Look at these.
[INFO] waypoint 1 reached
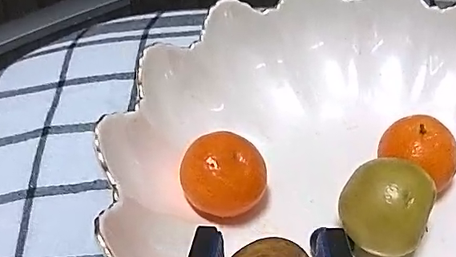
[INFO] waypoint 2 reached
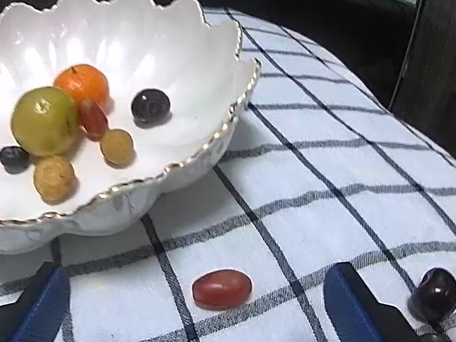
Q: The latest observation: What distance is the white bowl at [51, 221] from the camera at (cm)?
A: 16cm
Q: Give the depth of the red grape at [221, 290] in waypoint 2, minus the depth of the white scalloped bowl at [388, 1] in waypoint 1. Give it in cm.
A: -15cm
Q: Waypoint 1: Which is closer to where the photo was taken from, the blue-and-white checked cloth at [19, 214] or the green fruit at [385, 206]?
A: the green fruit
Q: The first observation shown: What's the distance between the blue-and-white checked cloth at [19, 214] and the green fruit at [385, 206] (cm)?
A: 21cm
